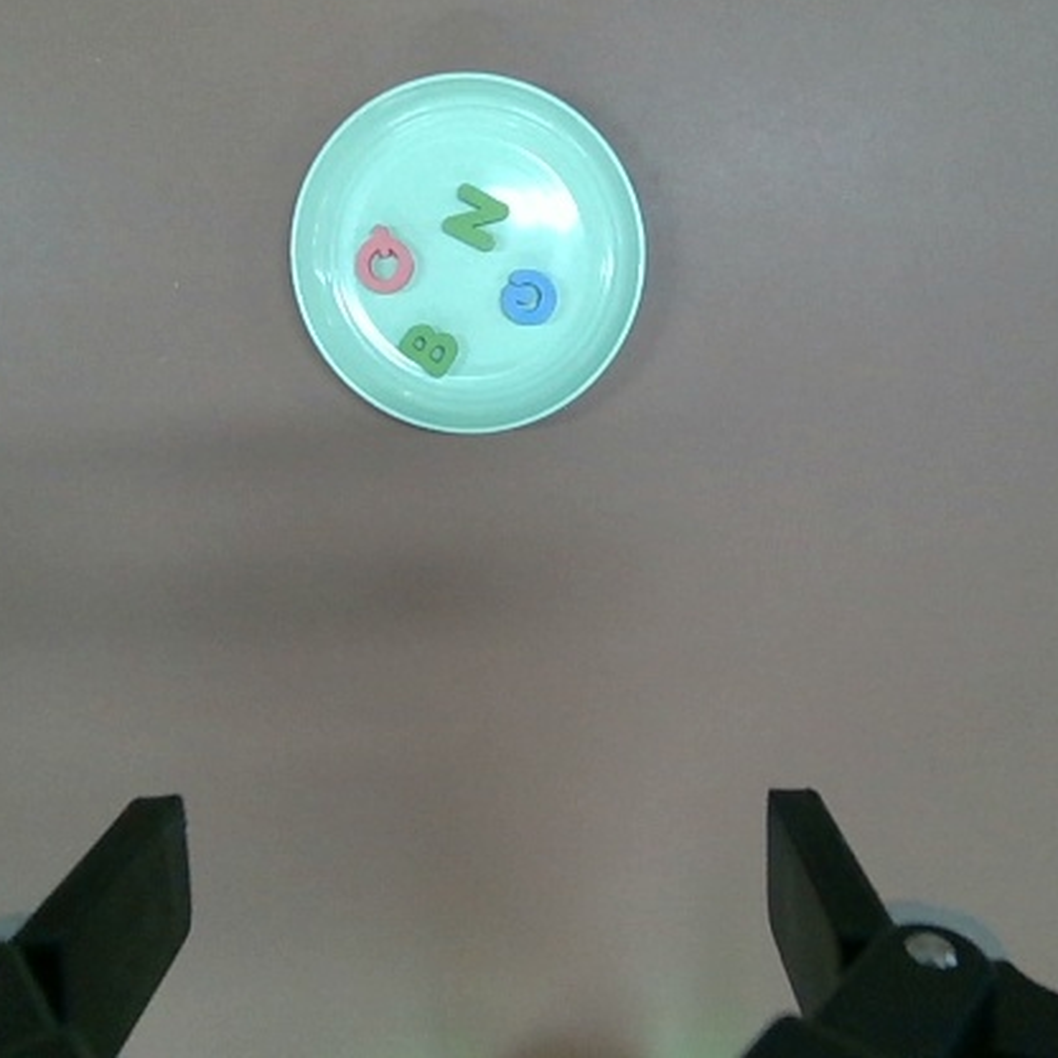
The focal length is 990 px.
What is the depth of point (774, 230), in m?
0.567
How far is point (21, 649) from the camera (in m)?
0.623
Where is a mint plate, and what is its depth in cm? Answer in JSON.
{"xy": [347, 324], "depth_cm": 56.8}
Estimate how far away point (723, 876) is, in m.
0.639
